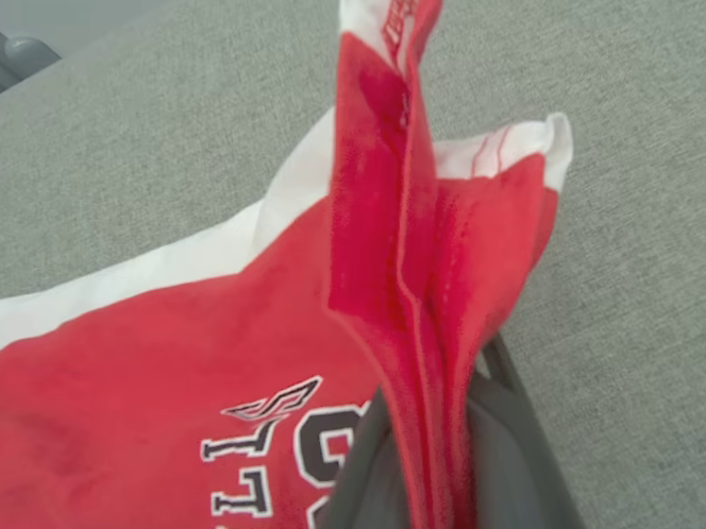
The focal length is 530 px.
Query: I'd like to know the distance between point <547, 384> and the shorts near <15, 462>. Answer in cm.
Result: They're about 16.1 centimetres apart.
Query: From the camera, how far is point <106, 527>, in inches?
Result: Roughly 6.0 inches.
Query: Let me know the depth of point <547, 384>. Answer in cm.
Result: Estimated at 14.4 centimetres.
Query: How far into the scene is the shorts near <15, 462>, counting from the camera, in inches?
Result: Somewhere near 6.7 inches.
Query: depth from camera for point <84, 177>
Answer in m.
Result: Approximately 0.235 metres.
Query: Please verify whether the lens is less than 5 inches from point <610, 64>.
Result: No.
